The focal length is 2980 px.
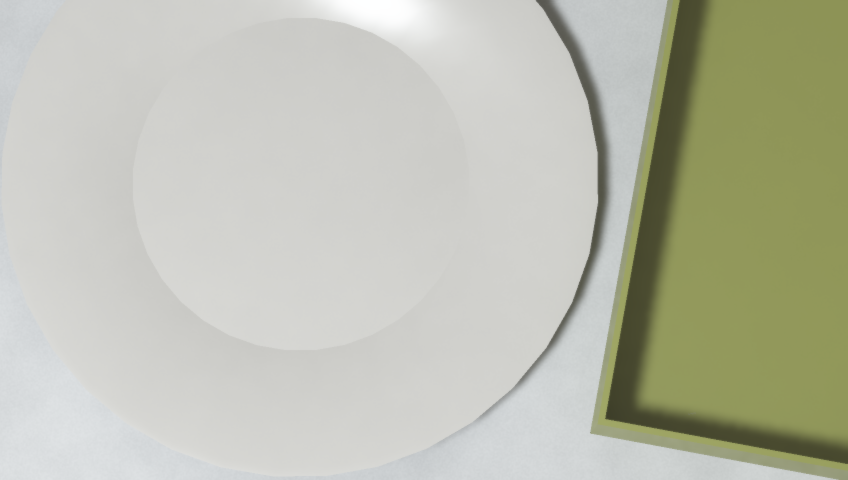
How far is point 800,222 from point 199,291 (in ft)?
0.671

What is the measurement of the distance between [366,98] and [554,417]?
0.126m

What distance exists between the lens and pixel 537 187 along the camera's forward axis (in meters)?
1.002

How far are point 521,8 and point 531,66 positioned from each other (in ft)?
0.066

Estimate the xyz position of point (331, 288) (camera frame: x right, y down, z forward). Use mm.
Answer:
(-31, 16, 1005)

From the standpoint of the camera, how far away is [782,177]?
101.1 centimetres

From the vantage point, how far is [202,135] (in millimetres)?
1011

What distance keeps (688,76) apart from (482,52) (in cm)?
7.1

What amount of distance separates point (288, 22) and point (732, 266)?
0.565 ft

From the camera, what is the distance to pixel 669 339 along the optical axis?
1.003m

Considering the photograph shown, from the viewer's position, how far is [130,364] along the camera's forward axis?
0.993 meters

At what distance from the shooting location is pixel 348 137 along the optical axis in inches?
39.82

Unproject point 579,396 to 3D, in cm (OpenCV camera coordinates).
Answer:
(5.2, 5.3, 100.4)

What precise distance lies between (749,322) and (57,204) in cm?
23.6

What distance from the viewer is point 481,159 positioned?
3.310 ft

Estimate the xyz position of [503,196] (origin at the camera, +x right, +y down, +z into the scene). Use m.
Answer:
(0.027, -0.015, 1.004)

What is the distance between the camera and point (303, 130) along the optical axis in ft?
3.320

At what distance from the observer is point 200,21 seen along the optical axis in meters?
1.014
